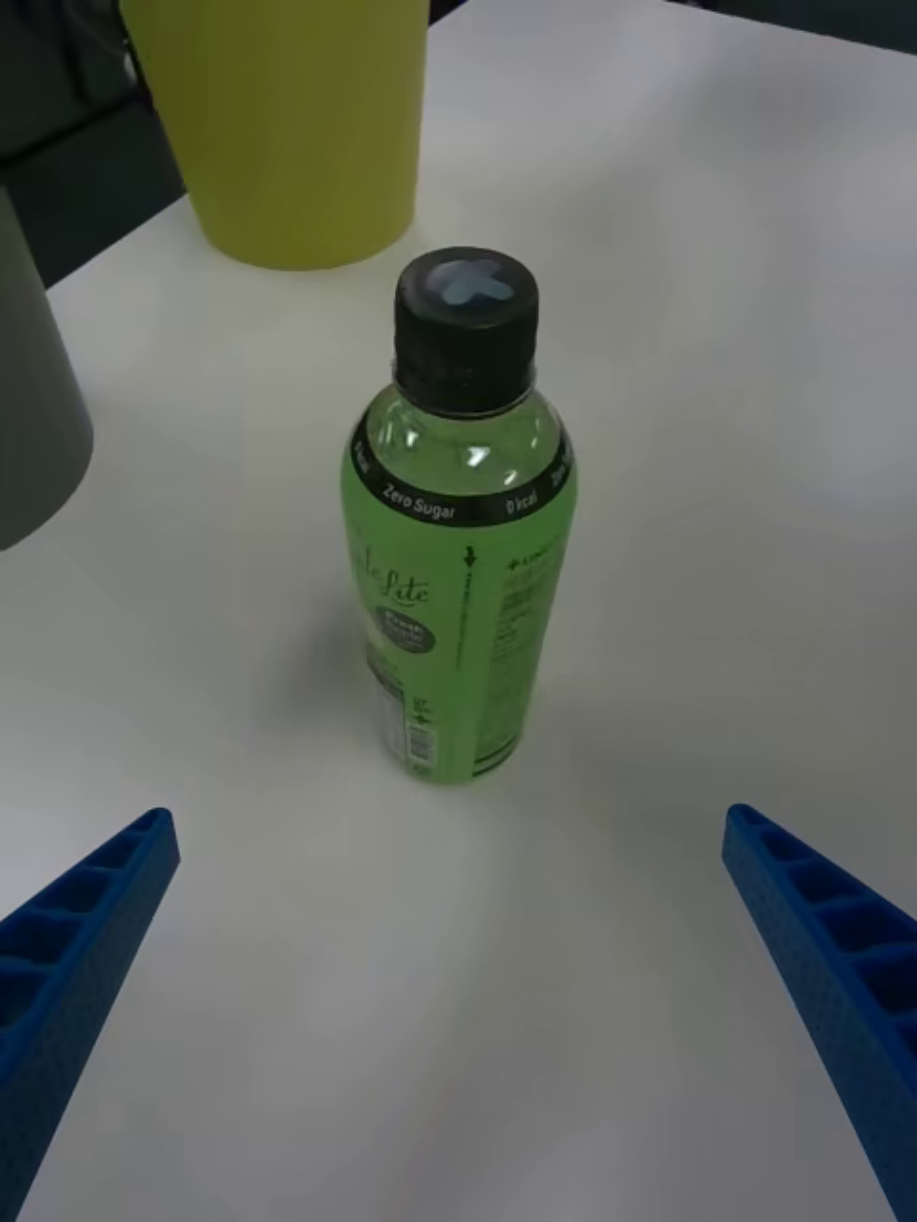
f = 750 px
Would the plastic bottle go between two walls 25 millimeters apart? No.
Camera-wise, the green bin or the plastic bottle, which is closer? The plastic bottle.
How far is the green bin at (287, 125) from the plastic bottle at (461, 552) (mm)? 379 millimeters.
